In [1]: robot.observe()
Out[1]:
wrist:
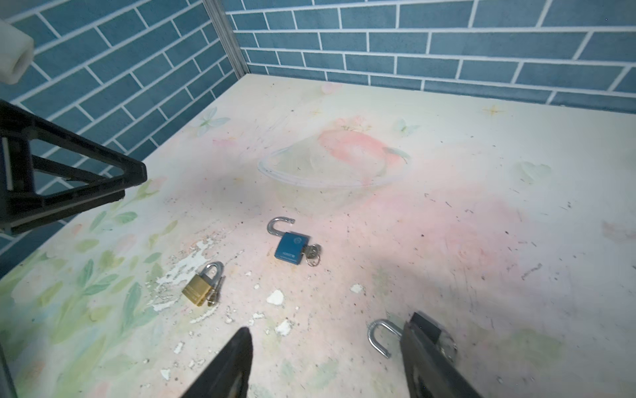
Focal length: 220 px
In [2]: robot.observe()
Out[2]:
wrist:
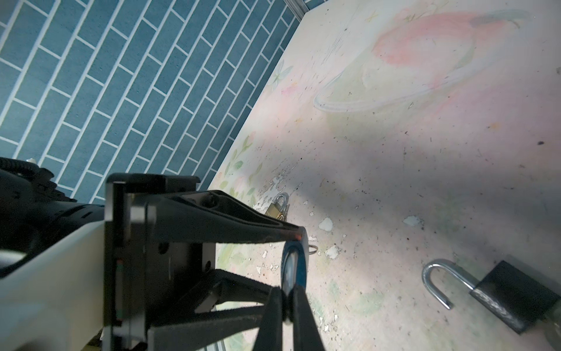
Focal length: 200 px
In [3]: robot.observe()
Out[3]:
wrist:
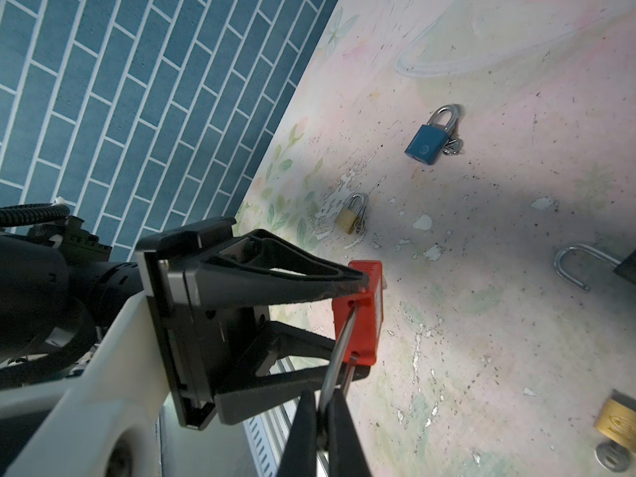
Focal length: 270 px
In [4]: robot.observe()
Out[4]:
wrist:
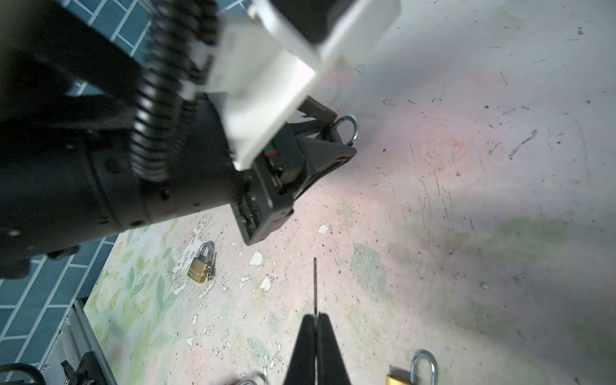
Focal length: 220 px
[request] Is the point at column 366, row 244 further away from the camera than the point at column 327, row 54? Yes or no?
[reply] Yes.
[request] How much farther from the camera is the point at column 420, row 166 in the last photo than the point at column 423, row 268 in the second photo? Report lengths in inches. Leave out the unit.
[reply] 1.5
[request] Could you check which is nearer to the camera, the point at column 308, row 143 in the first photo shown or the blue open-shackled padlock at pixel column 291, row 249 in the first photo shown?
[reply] blue open-shackled padlock at pixel column 291, row 249 in the first photo shown
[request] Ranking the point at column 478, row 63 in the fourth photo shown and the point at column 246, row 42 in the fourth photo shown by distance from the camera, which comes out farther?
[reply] point at column 478, row 63 in the fourth photo shown
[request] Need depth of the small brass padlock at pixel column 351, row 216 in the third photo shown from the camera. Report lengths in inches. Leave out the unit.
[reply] 14.4
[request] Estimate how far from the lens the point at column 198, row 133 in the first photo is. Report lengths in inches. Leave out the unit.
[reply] 21.4
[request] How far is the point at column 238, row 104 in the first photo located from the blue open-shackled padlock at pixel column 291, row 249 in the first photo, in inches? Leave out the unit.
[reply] 18.0
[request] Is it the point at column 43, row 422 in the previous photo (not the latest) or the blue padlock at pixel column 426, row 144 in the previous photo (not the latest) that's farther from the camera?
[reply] blue padlock at pixel column 426, row 144 in the previous photo (not the latest)
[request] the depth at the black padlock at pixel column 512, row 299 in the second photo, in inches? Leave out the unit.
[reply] 5.0
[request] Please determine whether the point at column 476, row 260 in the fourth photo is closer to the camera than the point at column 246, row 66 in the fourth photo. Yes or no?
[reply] No.
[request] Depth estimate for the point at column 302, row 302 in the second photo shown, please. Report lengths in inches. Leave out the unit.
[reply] 3.2
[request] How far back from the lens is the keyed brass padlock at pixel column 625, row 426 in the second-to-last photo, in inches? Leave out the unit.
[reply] 5.9
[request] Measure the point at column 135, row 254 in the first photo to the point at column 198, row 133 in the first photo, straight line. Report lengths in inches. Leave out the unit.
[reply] 11.8
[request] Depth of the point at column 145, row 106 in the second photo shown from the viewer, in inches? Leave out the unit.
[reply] 22.1
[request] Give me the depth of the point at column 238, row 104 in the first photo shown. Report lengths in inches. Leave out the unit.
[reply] 23.1
